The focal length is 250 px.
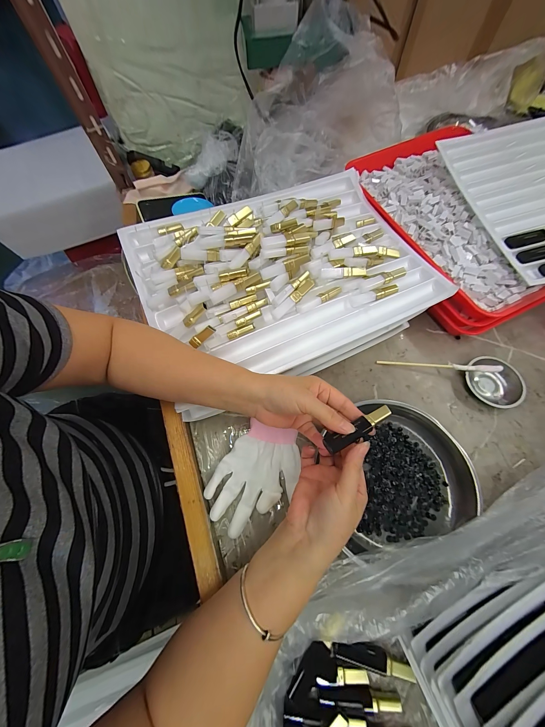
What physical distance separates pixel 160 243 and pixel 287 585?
0.456 m

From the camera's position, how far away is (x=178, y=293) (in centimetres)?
34.8

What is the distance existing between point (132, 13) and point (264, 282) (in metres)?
0.527

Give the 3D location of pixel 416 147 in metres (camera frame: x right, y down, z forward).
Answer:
(0.298, -0.447, 0.510)

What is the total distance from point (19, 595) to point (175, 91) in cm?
79.8

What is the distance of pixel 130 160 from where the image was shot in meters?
0.555

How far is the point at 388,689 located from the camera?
0.850ft

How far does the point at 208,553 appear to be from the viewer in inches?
11.61

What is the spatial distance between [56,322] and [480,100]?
3.169 ft

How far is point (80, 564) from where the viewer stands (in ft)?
0.655

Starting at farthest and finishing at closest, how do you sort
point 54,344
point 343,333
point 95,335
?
point 343,333 → point 95,335 → point 54,344

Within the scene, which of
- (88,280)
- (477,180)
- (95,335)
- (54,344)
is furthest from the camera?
(88,280)

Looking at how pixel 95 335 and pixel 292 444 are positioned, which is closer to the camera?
pixel 95 335

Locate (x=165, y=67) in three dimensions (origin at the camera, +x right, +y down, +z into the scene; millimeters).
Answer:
(-207, -575, 479)

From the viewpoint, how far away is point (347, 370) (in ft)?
1.332

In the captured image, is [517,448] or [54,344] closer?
[54,344]

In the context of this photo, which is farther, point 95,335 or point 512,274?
point 512,274

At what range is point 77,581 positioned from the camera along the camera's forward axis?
0.638 ft

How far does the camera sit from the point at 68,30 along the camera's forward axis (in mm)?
404

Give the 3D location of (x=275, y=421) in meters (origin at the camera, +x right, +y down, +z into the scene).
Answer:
(0.003, 0.068, 0.290)

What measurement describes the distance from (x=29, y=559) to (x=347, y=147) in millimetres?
776

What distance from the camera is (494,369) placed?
369 mm

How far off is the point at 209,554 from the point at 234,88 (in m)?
0.867
